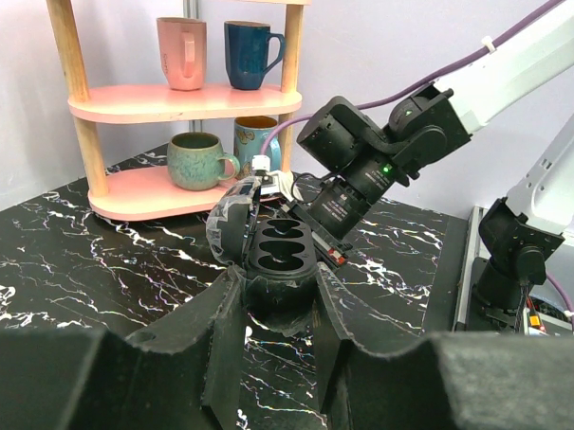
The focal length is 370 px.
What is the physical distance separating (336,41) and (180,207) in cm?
46.6

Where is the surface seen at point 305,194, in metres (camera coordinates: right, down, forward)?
(0.038, -0.043, 0.782)

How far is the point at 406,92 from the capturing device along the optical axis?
45.9cm

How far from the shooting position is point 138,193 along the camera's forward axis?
666mm

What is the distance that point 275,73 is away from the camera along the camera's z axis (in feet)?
2.751

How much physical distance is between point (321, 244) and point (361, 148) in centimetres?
11.5

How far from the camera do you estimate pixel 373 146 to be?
1.311ft

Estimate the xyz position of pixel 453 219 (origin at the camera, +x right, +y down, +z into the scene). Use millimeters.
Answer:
(337, 9, 750)

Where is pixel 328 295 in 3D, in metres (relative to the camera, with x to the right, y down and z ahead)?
(0.012, 0.023, 0.103)

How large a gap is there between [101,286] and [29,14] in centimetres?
45.7

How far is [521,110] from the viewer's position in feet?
2.281

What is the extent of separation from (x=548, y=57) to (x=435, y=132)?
11.7cm

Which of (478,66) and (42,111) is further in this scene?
(42,111)

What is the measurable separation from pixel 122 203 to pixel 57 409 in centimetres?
66.0

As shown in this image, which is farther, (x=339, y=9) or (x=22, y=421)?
(x=339, y=9)

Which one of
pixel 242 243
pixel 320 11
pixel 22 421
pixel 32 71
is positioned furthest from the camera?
pixel 320 11

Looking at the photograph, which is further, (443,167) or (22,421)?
(443,167)

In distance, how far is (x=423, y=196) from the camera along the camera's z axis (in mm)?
844

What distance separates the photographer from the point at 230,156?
66.6cm

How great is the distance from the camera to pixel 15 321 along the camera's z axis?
437mm

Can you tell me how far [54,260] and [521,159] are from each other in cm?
84.8

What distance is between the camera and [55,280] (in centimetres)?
50.2

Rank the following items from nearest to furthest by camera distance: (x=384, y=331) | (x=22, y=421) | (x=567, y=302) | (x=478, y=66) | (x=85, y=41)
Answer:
(x=22, y=421), (x=384, y=331), (x=478, y=66), (x=567, y=302), (x=85, y=41)
